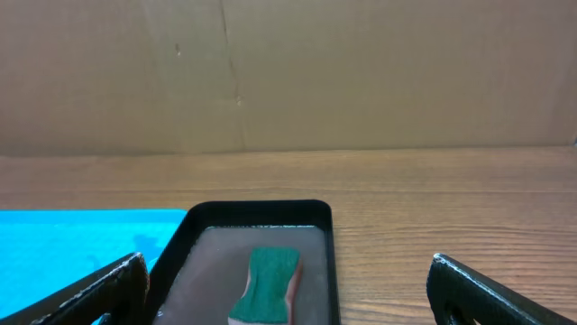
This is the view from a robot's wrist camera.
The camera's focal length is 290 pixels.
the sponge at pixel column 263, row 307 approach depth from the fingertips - 4.4 in.
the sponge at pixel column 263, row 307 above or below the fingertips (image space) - Below.
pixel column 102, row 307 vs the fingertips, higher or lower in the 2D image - Lower.
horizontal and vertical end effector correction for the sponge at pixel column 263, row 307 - 0.8 in to the left / 6.2 in down.
